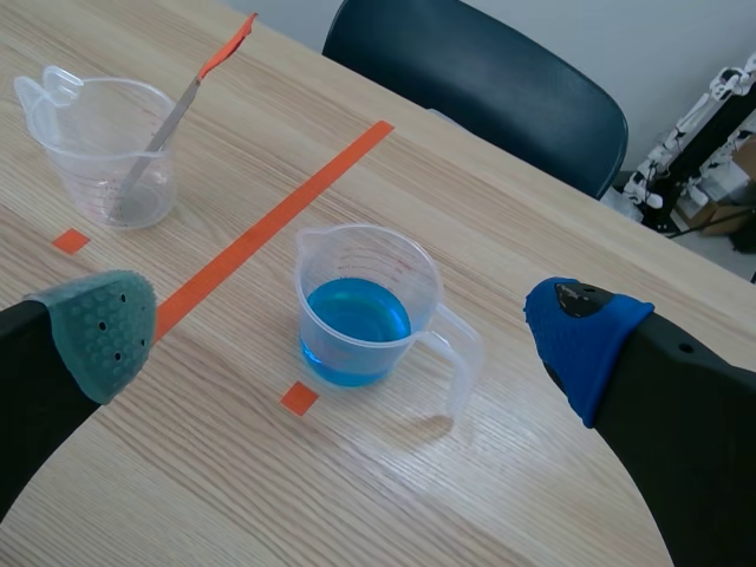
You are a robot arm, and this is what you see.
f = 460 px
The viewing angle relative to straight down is 38°.
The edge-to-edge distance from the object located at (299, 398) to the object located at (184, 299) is 9.6 cm.
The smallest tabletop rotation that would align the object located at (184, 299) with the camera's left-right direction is 59°.
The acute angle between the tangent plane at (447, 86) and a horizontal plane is 81°.
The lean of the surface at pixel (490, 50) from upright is 41°.
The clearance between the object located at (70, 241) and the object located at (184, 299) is 8.3 cm.
